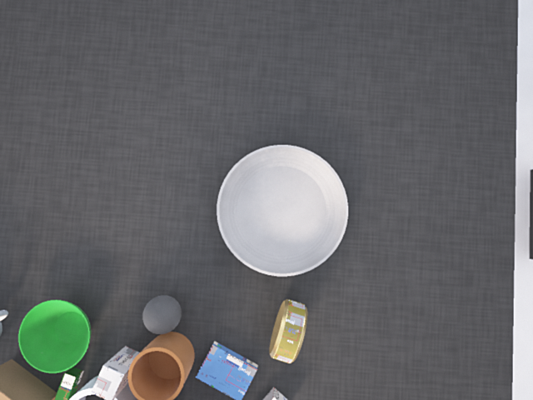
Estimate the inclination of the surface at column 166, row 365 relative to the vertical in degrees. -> 90°
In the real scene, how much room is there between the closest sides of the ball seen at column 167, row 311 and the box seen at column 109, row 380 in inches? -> 2.0 inches
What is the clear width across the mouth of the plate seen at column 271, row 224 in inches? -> 7.8 inches
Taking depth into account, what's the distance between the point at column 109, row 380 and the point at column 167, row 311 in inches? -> 4.6 inches
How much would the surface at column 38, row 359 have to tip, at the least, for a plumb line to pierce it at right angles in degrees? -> 64°
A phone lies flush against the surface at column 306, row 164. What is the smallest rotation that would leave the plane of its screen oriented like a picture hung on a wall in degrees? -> 56°
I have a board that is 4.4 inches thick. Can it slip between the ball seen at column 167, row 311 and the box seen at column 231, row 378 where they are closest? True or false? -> False
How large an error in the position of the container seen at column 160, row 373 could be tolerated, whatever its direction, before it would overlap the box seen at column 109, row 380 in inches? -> 0.2 inches
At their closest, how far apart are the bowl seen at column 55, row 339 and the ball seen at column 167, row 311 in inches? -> 3.1 inches
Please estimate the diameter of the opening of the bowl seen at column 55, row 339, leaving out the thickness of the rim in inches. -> 4.1 inches
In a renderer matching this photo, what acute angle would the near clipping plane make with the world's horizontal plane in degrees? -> 4°
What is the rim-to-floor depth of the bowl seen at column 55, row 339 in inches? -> 1.6 inches
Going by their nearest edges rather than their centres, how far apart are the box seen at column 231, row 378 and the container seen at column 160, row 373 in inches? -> 0.5 inches
